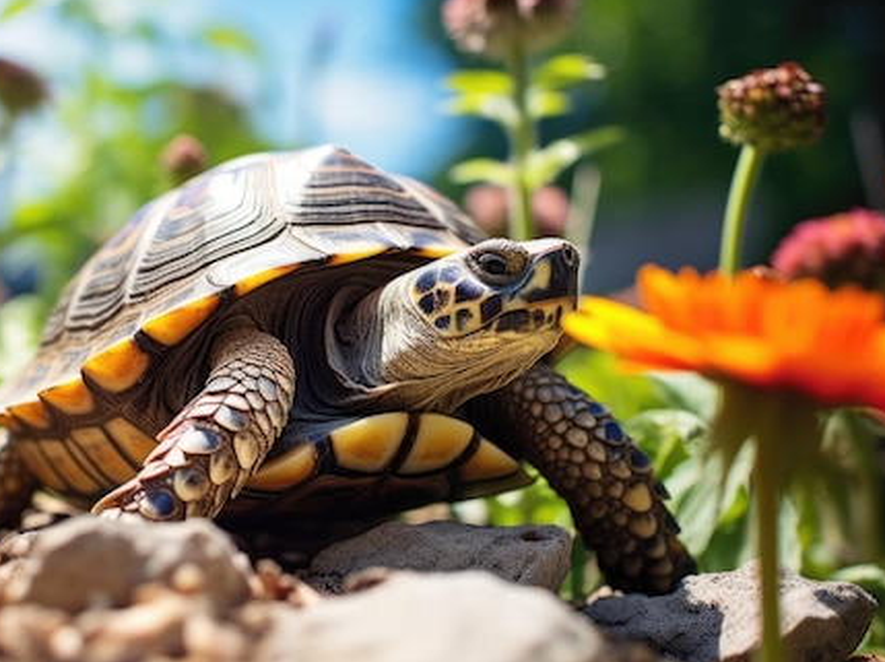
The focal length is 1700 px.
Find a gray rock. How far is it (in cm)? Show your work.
Position in the image: (737, 623)
Edge pixels: (586, 615), (867, 627)
Span in pixels = sqrt((867 - 586)^2 + (627 - 615)^2) = 281 px
True span ≈ 6.9 cm
Distance from the camera = focal length * true span / span in pixels = 1700 * 6.9 / 281 = 41.7 cm
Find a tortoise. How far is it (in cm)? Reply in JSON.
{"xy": [312, 370], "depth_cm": 53.2}
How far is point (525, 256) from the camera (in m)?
0.477
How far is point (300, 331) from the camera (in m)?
0.535
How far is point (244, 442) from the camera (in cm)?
46.1
